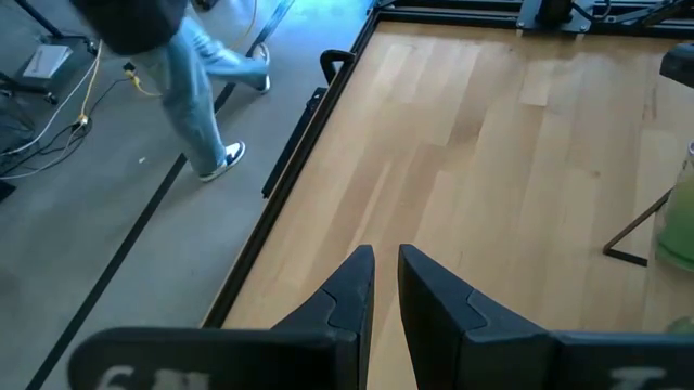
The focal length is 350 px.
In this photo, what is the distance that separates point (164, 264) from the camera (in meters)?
1.61

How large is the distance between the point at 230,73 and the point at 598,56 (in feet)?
5.48

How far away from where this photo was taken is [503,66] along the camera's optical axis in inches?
26.58

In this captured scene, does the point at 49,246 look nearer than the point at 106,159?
Yes

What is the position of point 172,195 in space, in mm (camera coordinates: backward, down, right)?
(-1821, -16, -924)

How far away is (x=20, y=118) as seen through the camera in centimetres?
246.6

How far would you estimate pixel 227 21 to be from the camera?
2579mm

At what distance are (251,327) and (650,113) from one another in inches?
28.48

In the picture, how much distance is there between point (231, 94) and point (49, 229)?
1248 millimetres

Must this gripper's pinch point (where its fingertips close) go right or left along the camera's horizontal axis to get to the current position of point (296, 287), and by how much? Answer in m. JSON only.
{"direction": "left", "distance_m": 0.095}

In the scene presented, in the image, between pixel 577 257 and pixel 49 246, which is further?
pixel 49 246

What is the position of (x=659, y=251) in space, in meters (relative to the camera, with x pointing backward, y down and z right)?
(-0.334, 0.051, 0.298)

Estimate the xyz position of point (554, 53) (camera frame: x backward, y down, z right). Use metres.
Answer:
(-0.662, -0.276, 0.389)

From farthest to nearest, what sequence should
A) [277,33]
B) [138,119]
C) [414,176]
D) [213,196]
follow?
[277,33], [138,119], [213,196], [414,176]

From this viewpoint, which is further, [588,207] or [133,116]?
[133,116]

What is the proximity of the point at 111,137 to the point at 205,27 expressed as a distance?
106.2cm

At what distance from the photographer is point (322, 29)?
2.27 metres

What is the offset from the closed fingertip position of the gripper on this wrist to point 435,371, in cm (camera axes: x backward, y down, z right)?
(3.7, 1.7, 0.8)

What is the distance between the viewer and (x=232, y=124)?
2.00 m

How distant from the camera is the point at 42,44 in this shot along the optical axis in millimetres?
2659

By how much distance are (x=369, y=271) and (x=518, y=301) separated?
1.536 feet

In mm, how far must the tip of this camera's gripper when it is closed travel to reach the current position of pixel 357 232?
472

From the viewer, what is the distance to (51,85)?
253.8cm

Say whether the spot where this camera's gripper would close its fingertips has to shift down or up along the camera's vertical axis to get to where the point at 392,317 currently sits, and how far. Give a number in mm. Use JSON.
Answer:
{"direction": "down", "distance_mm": 152}

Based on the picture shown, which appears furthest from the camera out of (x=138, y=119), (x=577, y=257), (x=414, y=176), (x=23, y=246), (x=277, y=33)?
(x=277, y=33)

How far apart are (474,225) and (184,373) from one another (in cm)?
54.6

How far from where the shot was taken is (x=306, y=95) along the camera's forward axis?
1975mm
